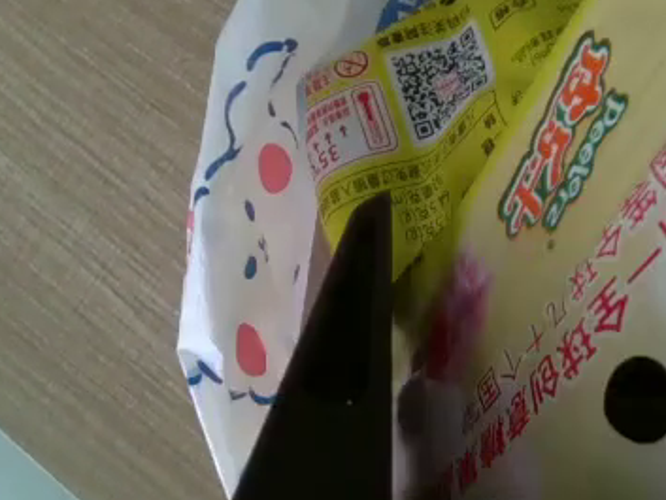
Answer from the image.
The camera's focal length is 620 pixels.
Checking: how far is pixel (117, 365) from my camera right now (mm)?

227

How long would a straight line from pixel (117, 365) to pixel (138, 357) be (mm)?

9

Need depth of pixel (144, 468) from the camera. In mm, please.

223

What's the range from the camera to pixel (138, 121) (mm)?

228

From this vantage point, how far off is pixel (85, 34) (mm)?

234

Range to pixel (138, 357) (mm)?

225

